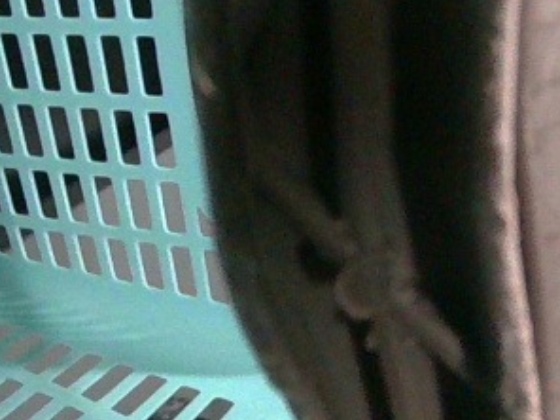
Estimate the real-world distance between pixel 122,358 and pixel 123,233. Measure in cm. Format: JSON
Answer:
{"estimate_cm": 5.1}
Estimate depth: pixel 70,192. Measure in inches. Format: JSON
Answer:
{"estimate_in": 13.1}
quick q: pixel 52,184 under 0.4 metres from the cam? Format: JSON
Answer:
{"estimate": true}
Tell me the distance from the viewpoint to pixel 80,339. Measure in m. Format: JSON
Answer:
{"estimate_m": 0.326}
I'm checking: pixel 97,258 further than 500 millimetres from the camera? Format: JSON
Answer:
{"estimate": false}
